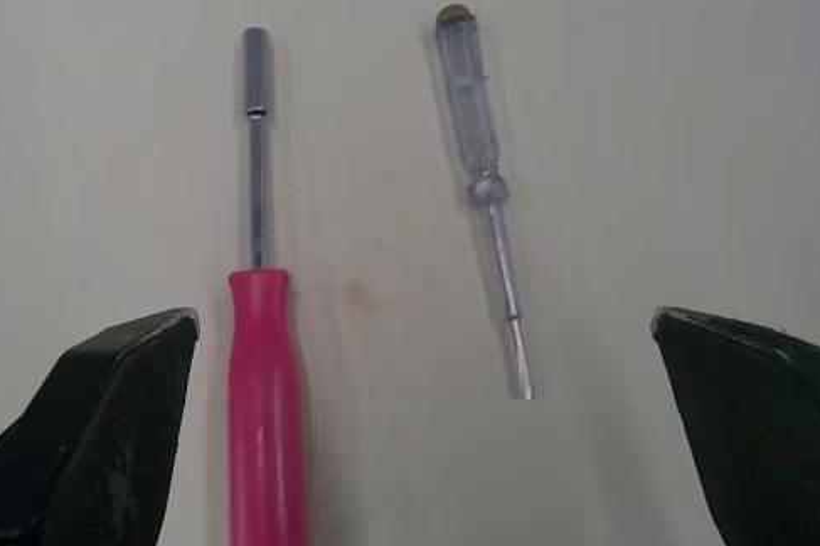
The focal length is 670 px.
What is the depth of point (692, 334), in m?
0.091
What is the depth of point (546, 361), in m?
0.201
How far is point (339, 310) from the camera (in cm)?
21.1
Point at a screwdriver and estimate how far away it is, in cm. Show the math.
Pixel: (457, 27)
Opposite edges: (451, 5), (526, 398)
Size in the image = √((526 - 451)² + (398 - 5)²) = 400 px
True size ≈ 13.7 cm
Depth = focal length × true size / size in the image = 670 × 13.7 / 400 = 22.9 cm
